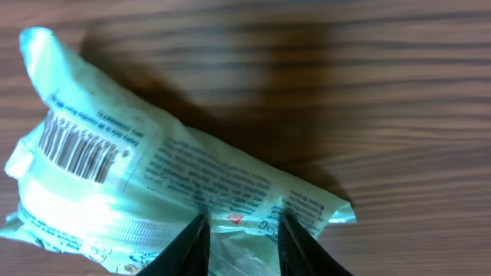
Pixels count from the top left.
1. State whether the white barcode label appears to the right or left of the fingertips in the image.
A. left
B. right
A
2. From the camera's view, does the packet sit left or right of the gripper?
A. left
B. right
A
